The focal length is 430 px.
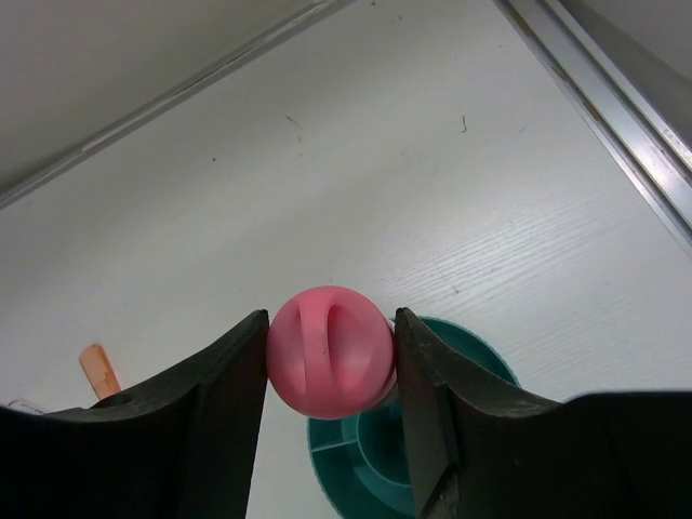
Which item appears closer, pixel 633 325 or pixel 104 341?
pixel 633 325

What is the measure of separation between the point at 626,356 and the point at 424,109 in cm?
30.2

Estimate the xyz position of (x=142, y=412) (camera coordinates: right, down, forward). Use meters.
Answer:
(-0.031, 0.023, 0.064)

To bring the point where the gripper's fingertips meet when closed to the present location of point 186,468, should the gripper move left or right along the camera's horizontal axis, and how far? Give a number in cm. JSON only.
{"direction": "left", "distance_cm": 2.1}

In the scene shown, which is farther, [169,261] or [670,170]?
[169,261]

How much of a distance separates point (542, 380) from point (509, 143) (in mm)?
225

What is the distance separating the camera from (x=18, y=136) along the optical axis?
569mm

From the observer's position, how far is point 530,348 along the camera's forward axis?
0.36m

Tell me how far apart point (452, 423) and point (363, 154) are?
42.2 cm

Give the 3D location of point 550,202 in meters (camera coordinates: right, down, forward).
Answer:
(0.186, -0.055, 0.389)

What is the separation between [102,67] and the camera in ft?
1.72

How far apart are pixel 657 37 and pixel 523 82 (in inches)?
4.77

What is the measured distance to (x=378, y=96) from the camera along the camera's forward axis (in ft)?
1.57

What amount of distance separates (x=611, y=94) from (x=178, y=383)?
47.6 cm

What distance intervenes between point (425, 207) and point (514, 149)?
0.334 ft

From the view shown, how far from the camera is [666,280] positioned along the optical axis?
13.54 inches

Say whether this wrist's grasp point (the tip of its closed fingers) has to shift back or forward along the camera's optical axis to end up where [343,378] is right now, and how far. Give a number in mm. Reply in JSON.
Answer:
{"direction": "back", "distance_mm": 23}

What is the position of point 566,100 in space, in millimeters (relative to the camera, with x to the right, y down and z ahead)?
(213, -159, 414)

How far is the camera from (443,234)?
0.41m

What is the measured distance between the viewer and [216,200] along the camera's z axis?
0.50 metres

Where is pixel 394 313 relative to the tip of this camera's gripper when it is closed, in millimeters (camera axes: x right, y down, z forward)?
(48, 28, 254)

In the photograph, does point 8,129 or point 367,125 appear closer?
point 367,125

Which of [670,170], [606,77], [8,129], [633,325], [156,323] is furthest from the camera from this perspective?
[8,129]

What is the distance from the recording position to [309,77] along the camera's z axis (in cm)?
51.8

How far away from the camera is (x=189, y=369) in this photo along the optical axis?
9.2 centimetres

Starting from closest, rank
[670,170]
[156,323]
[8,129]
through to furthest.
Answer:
[670,170] < [156,323] < [8,129]

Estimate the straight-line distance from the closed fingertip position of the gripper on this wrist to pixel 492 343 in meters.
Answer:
0.26
